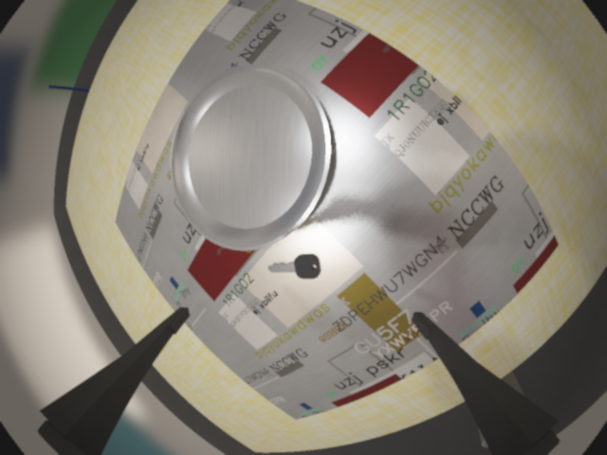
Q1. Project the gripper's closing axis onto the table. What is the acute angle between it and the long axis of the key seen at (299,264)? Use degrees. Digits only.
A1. 10

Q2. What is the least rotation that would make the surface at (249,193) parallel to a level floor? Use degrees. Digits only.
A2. 0

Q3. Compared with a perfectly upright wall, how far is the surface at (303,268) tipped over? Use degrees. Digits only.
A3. 90

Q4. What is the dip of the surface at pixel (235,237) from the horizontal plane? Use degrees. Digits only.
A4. 36

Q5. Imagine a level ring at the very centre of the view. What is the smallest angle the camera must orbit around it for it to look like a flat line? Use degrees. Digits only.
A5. 69

